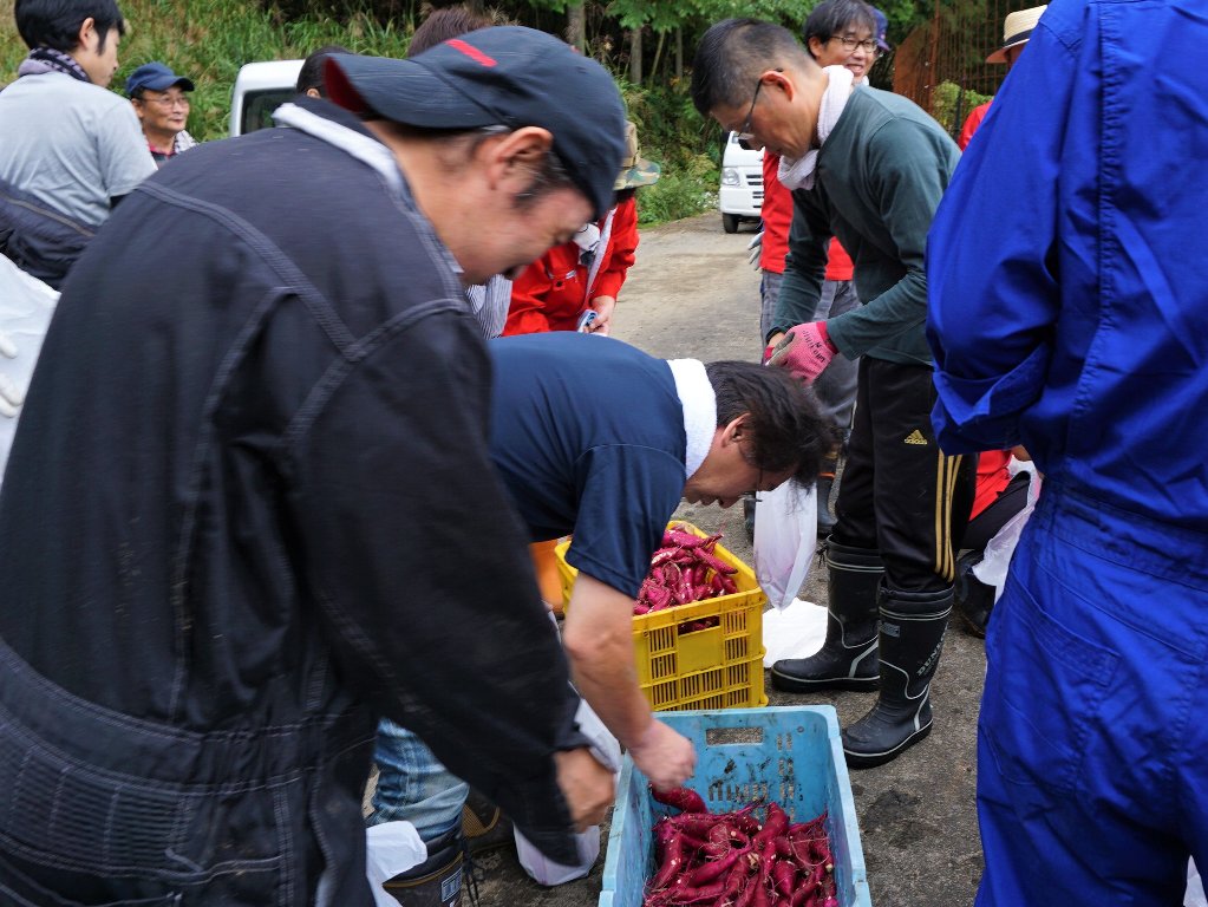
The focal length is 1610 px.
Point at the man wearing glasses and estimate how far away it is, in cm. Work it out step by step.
Position in the image: (892, 430)
Edges: (789, 32), (909, 744)
Apparent size = √((909 − 789)² + (744 − 32)²) = 722 px
Actual size ≈ 133.5 cm
Depth = focal length × actual size / apparent size = 1610 × 133.5 / 722 = 297.7 cm
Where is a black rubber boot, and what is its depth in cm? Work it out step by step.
Position in the image: (901, 677)
Edges: (874, 765), (927, 592)
Apparent size = √((927 − 874)² + (765 − 592)²) = 181 px
Actual size ≈ 34.7 cm
Depth = focal length × actual size / apparent size = 1610 × 34.7 / 181 = 308.7 cm
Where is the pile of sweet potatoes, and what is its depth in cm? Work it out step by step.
Position in the image: (684, 573)
Edges: (633, 606), (718, 556)
Apparent size = √((718 − 633)² + (606 − 556)²) = 99 px
Actual size ≈ 19.5 cm
Depth = focal length × actual size / apparent size = 1610 × 19.5 / 99 = 317.1 cm
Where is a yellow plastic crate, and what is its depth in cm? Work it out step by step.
Position in the image: (697, 651)
Edges: (560, 572), (763, 678)
Apparent size = √((763 − 560)² + (678 − 572)²) = 229 px
Actual size ≈ 43.5 cm
Depth = focal length × actual size / apparent size = 1610 × 43.5 / 229 = 305.8 cm
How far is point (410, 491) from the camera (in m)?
1.725
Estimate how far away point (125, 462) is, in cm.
172.9
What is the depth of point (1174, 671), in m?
1.916
